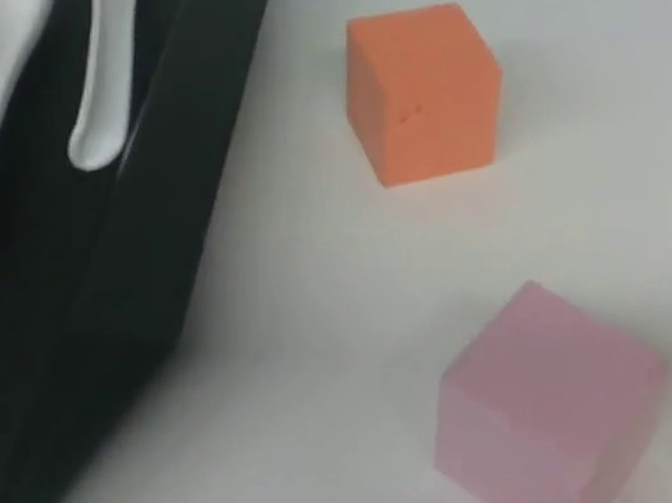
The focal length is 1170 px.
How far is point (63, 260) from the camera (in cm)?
31.0
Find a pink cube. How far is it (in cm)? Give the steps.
Position in the image: (550, 413)
Opposite edges: (484, 501), (604, 324)
Span in the image = √((604 - 484)² + (501 - 324)²) = 214 px
Actual span ≈ 4.6 cm
Depth = focal length · actual span / span in the image = 1170 · 4.6 / 214 = 25.1 cm
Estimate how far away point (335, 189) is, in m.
0.334
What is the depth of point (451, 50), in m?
0.318
